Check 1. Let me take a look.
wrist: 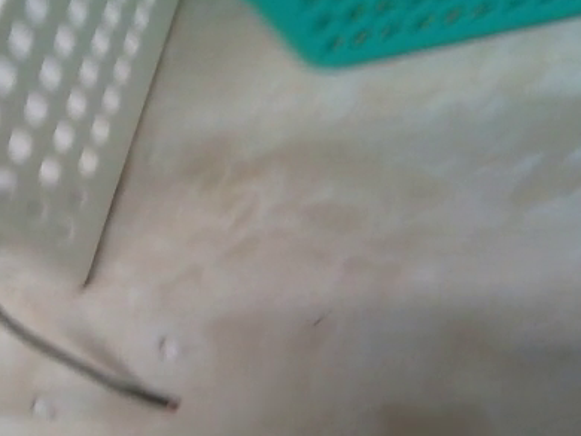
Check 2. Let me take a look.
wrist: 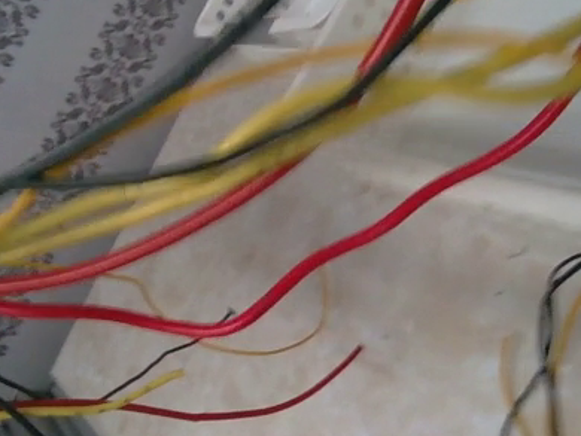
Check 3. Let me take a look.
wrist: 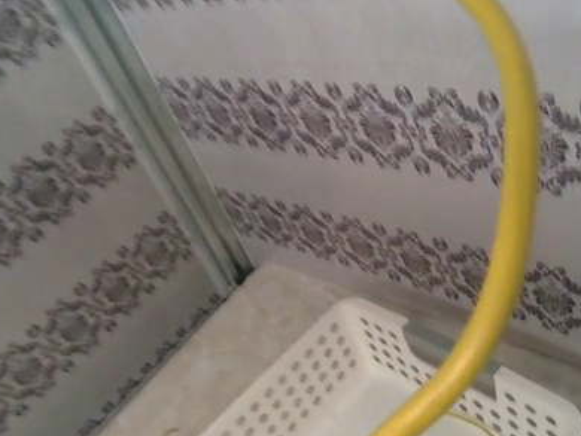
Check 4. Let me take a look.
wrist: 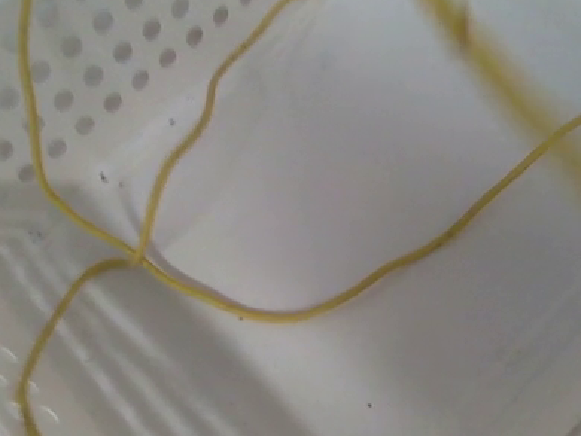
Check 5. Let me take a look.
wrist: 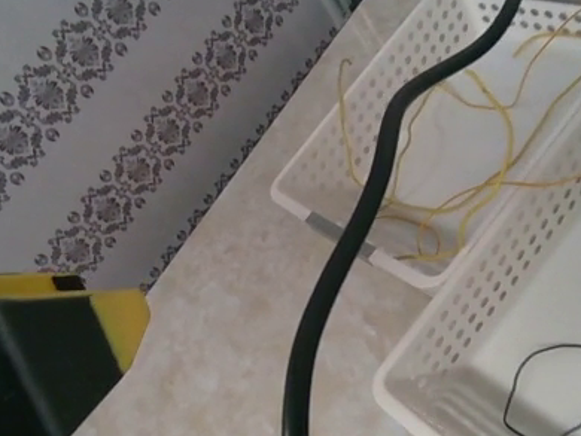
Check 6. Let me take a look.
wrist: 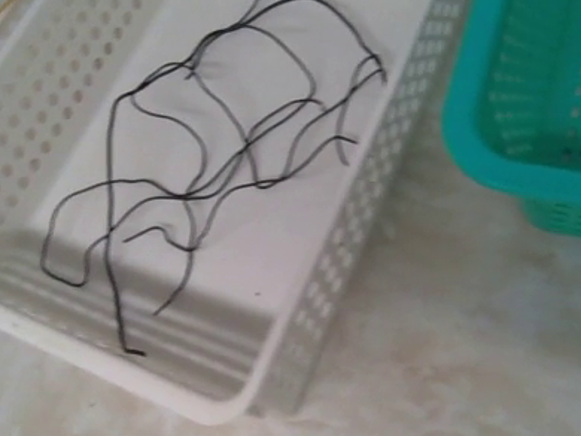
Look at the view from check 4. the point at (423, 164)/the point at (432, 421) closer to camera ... the point at (432, 421)
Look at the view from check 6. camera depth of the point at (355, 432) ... 11.3 inches
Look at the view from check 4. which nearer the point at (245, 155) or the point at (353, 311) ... the point at (353, 311)
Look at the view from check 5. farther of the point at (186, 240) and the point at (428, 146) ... the point at (186, 240)
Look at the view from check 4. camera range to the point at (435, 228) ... 8.6 inches
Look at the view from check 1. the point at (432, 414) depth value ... 6.2 inches
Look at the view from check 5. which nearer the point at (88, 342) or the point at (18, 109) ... the point at (88, 342)
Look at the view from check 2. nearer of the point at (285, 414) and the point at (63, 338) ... the point at (285, 414)
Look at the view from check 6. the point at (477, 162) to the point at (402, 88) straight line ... 3.3 inches
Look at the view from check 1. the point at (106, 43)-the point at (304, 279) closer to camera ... the point at (304, 279)
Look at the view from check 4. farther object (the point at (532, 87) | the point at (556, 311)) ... the point at (532, 87)
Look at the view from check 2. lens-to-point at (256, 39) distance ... 17.1 inches
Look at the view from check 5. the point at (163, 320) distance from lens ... 25.6 inches
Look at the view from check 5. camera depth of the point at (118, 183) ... 27.7 inches
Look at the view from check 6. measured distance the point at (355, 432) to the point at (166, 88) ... 11.0 inches
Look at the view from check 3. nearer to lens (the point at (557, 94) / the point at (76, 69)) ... the point at (557, 94)
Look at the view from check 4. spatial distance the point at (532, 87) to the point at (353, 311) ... 4.7 inches
